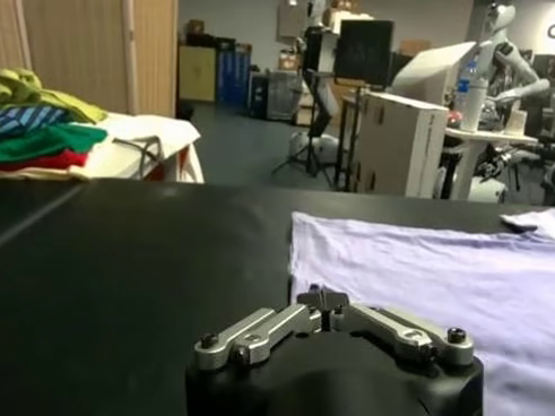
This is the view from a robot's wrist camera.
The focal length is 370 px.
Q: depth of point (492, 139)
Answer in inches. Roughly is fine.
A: 51 inches.
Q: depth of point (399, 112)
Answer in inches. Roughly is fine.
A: 54 inches.
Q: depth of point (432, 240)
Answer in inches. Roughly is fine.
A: 18 inches.
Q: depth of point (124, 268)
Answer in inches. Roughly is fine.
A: 14 inches.
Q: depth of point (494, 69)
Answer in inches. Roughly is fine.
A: 103 inches.
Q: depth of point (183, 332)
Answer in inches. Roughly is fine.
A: 11 inches.
